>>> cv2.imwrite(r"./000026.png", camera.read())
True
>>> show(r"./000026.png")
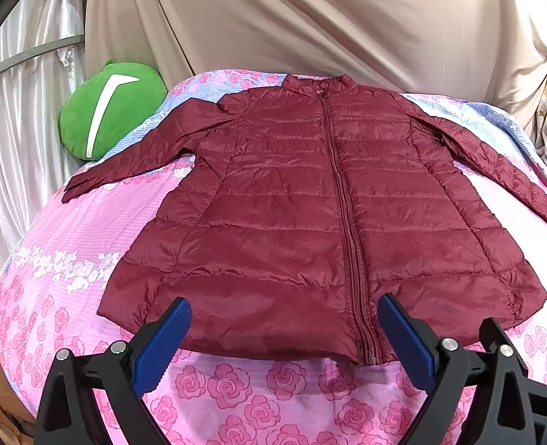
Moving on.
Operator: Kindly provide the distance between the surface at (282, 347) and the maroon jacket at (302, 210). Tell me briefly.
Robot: Estimated: 0.167 m.
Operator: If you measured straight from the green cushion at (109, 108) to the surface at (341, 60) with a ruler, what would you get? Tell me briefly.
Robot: Roughly 0.701 m.
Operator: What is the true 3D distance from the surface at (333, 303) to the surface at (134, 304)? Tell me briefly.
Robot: approx 0.188 m
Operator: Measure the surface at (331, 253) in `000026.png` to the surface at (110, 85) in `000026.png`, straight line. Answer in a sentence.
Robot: The distance is about 0.786 m.
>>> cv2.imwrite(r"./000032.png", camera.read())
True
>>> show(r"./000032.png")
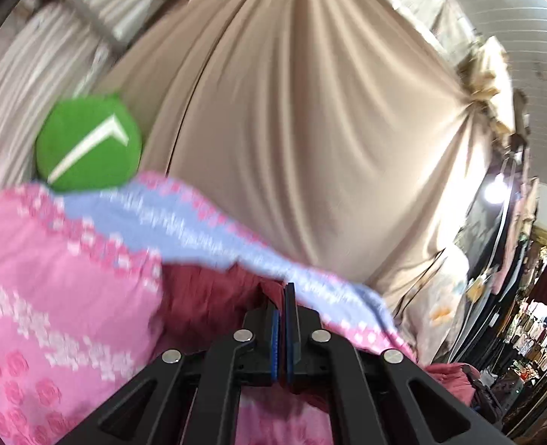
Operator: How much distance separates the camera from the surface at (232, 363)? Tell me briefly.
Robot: Roughly 0.063 m from the viewpoint.
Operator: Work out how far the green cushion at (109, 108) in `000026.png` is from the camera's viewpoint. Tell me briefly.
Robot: Close to 0.515 m.
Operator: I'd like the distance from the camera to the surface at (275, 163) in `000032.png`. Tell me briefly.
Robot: 0.736 m from the camera.
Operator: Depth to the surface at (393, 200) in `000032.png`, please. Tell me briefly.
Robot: Roughly 0.866 m.
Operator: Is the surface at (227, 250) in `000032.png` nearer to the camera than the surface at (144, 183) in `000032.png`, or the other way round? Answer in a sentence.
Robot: Pretty sure it's the surface at (144, 183) in `000032.png`.
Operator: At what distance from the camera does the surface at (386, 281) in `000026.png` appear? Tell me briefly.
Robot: Roughly 0.191 m from the viewpoint.
